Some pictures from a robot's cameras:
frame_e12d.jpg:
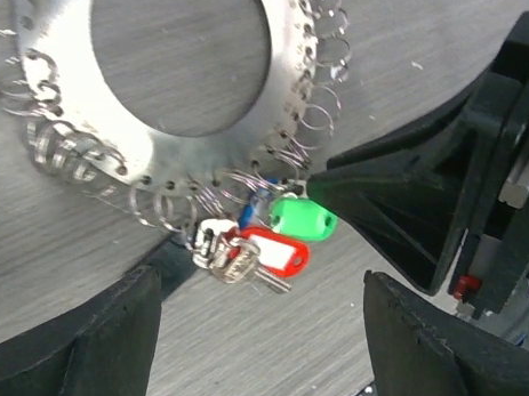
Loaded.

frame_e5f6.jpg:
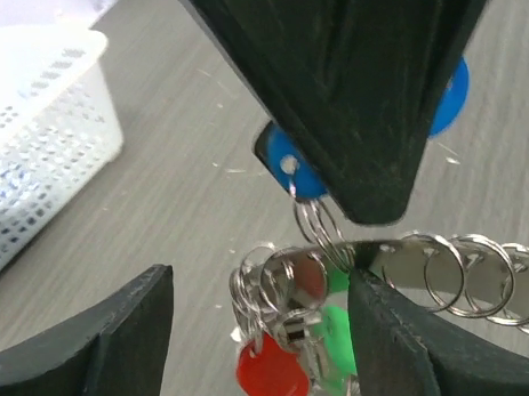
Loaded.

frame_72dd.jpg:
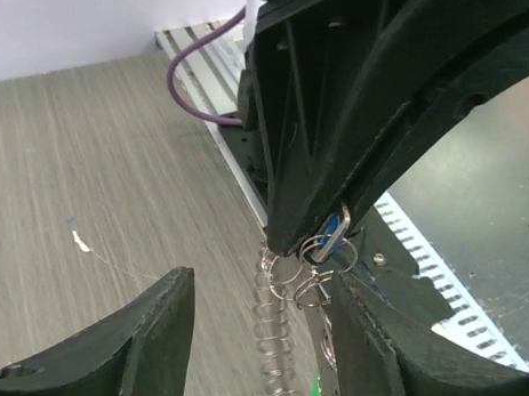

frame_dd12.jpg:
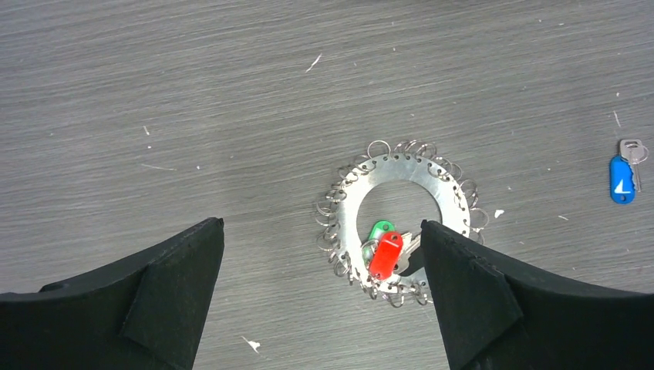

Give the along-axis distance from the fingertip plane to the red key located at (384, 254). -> 7.7 cm in the pointing direction.
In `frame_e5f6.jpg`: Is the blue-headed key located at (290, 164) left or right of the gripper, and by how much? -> Maybe 0.7 cm to the right.
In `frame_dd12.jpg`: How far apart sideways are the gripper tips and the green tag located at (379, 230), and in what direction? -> I'd say 5.5 cm to the right.
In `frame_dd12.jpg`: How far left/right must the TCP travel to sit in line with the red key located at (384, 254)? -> Maybe 6.0 cm to the right.
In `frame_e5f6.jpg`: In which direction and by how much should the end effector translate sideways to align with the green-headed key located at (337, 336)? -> Approximately 2.5 cm to the right.
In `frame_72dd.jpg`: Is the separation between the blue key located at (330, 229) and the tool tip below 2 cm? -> no
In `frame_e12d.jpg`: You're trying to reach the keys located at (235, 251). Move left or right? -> Confirmed: left.
